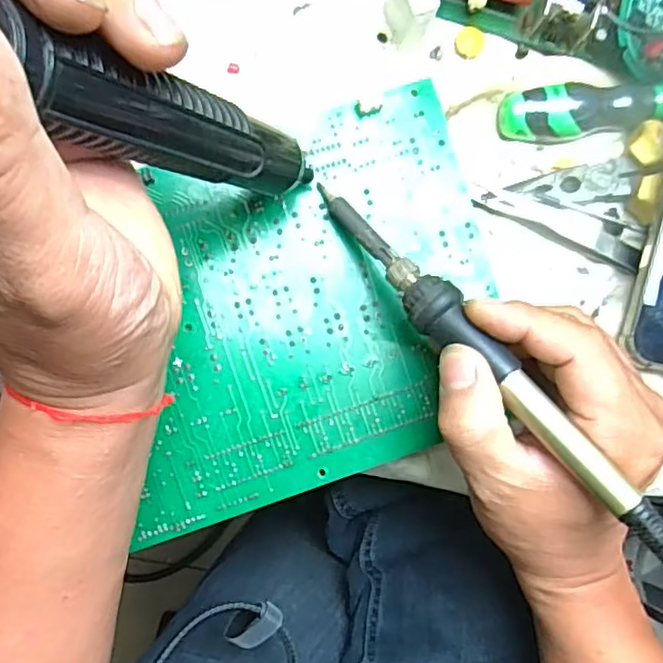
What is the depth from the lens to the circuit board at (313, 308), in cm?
28.5
